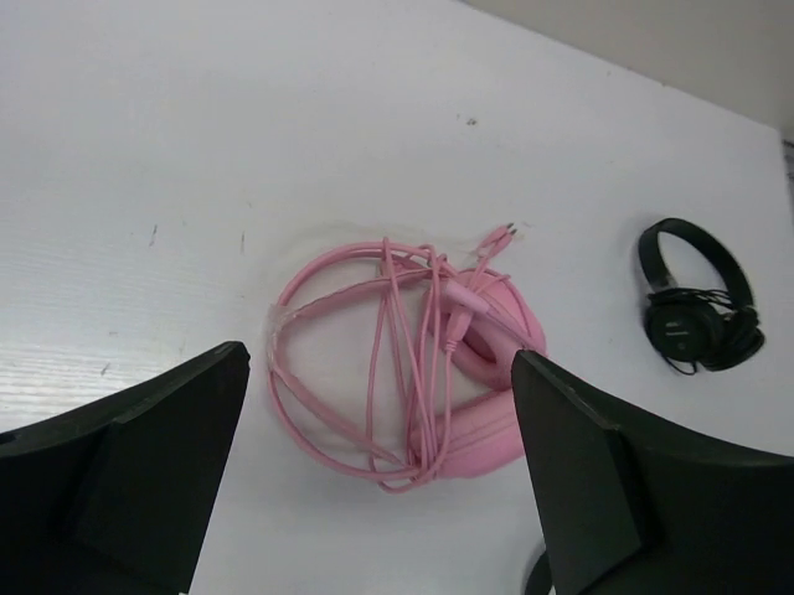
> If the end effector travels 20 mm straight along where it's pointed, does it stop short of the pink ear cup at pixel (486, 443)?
Yep.
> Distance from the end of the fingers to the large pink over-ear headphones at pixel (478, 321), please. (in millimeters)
207 mm.
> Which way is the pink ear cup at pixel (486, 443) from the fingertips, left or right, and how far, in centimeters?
Right by 6.5 cm.
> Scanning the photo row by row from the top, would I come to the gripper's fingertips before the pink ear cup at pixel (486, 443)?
Yep.
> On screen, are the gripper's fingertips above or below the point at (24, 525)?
Above.
